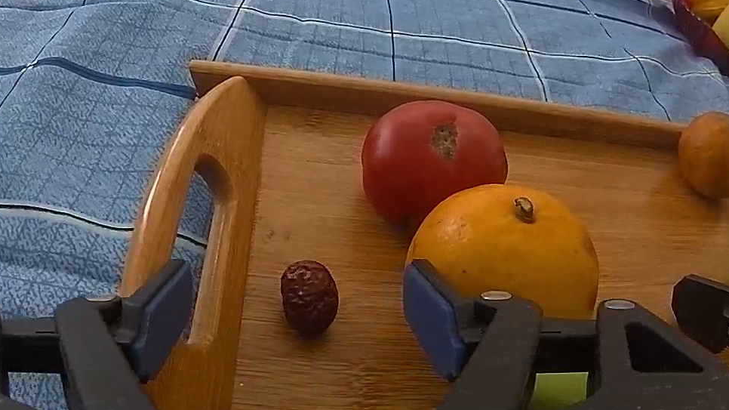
If the goal is to get the wooden tray at [222, 141] nearer the photo's vertical midline, should I tap its left or right side?
Answer: left
Measuring x from the photo's centre, increasing to the left, is the wooden tray at [222, 141]'s horizontal error positive or negative?
Answer: positive
After swapping the positions of the dried red date at [309, 296] and the red tomato at [435, 161] in an editor, which side of the red tomato at [435, 161] is the dried red date at [309, 296] on, right or left?
Answer: right
Which should a helper touch first if told to work through the objects from right to left in this photo, the red tomato at [435, 161] or the dried red date at [309, 296]?
Answer: the red tomato
